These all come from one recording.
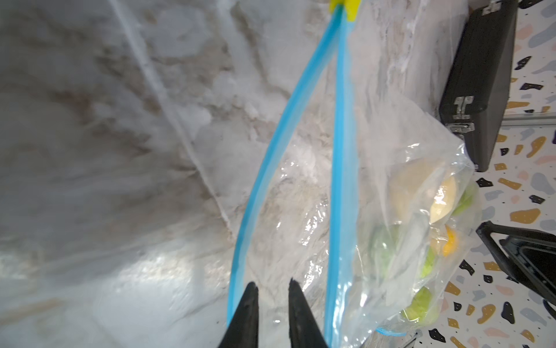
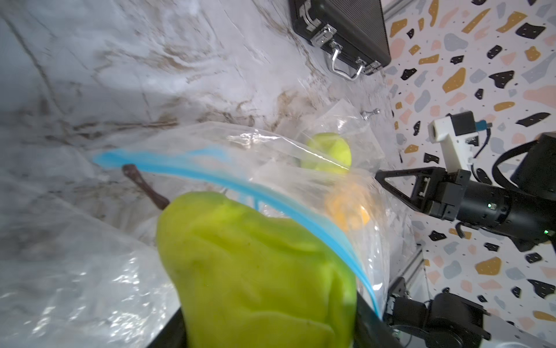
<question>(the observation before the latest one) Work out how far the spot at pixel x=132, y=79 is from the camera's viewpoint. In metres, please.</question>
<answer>0.088 m</answer>
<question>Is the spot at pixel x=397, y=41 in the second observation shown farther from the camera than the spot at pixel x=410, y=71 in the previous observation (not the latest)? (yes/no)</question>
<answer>Yes</answer>
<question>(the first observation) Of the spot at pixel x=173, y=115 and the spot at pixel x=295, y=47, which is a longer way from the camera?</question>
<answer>The spot at pixel x=295, y=47</answer>
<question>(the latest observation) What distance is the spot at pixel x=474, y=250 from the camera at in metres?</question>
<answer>0.558 m</answer>
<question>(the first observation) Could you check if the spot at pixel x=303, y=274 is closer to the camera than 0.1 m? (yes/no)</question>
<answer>No</answer>
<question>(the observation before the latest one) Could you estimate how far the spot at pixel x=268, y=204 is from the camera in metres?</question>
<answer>0.153 m</answer>
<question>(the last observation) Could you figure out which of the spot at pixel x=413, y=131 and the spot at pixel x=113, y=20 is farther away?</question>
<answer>The spot at pixel x=413, y=131</answer>
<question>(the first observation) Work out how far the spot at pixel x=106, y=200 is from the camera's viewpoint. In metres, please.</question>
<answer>0.090 m</answer>
